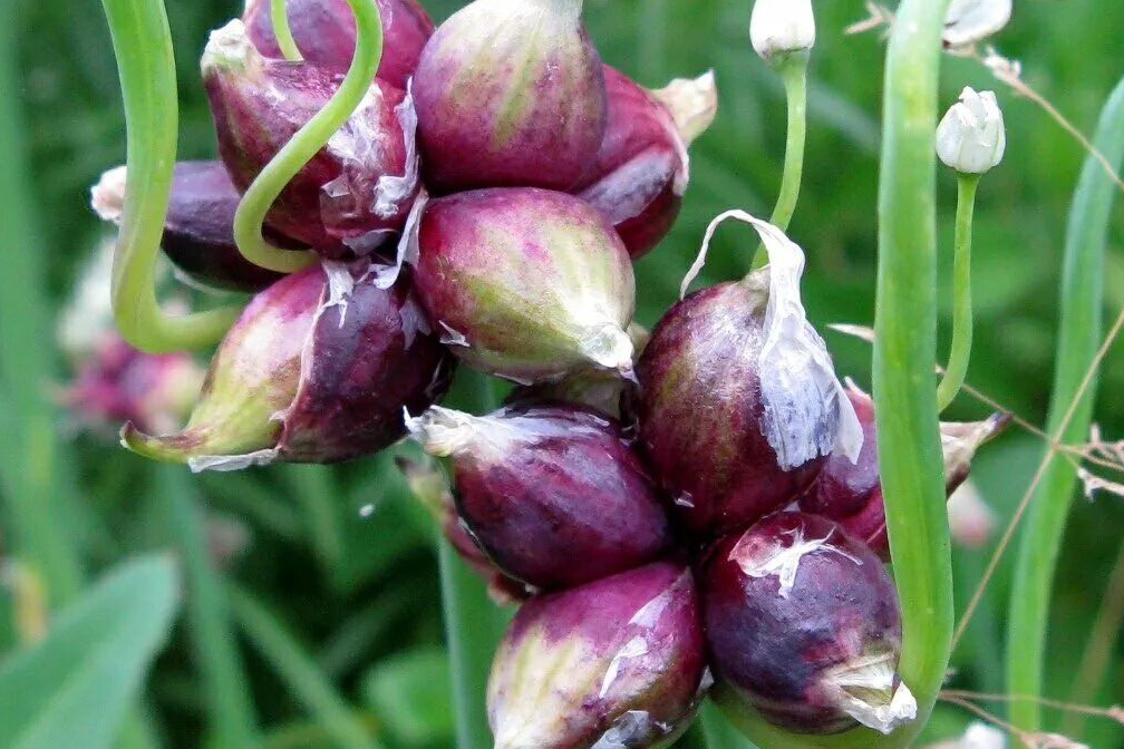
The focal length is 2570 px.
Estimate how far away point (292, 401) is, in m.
0.172
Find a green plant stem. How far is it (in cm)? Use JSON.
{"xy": [1069, 415], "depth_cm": 19.5}
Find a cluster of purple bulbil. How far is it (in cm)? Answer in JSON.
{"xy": [541, 298], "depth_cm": 17.0}
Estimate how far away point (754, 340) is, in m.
0.173
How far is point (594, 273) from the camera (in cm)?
17.2
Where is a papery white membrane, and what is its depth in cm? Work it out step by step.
Pixel: (793, 360)
Edge pixels: (743, 208), (824, 458)
Size in pixels = √((824 − 743)² + (458 − 208)²) = 263 px
True size ≈ 1.8 cm
Distance = focal length × true size ÷ size in pixels = 2570 × 1.8 ÷ 263 = 17.6 cm
